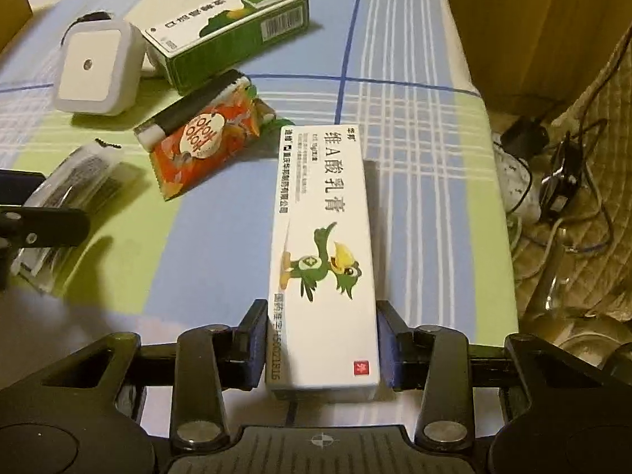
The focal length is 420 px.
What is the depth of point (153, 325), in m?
0.173
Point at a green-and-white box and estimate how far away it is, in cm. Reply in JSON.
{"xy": [192, 44], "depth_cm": 25.1}
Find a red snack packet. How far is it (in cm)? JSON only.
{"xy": [227, 125], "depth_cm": 21.6}
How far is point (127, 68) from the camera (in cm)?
23.8
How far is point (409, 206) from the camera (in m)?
0.208
